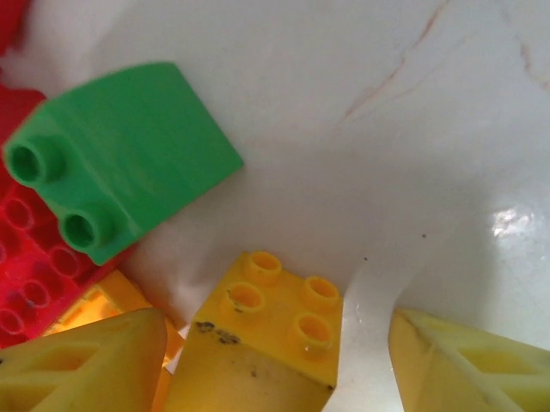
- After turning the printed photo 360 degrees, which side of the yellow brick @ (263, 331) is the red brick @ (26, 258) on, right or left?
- Left.
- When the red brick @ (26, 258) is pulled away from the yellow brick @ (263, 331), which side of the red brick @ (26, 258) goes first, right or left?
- Left.
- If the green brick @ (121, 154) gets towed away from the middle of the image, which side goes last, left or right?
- Right.
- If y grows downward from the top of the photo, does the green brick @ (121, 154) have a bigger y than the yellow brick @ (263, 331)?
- No.
